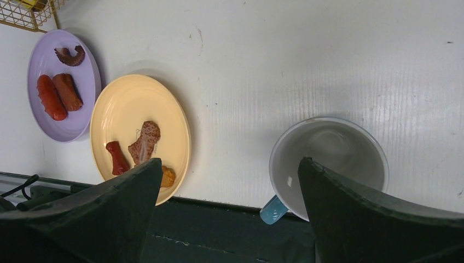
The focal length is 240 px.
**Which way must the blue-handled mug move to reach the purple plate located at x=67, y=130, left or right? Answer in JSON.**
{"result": "left"}

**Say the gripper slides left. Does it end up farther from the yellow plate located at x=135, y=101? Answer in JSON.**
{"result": false}

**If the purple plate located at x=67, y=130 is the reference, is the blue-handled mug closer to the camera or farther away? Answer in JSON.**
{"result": "closer"}

